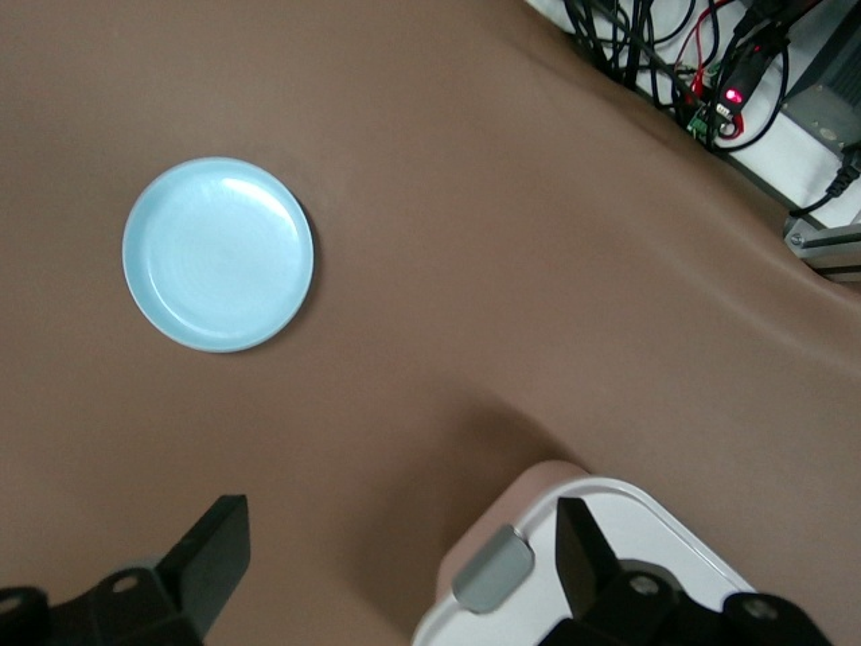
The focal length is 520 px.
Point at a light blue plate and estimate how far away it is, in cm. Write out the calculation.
Position in the image: (217, 241)
Edges: (217, 158), (217, 351)
Span in pixels = 351 - 158 = 193 px
Actual span ~ 18.8 cm
Distance = focal length * actual span / span in pixels = 520 * 18.8 / 193 = 50.7 cm
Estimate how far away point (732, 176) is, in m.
0.528
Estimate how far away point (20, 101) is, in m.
0.509
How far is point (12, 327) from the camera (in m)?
0.519
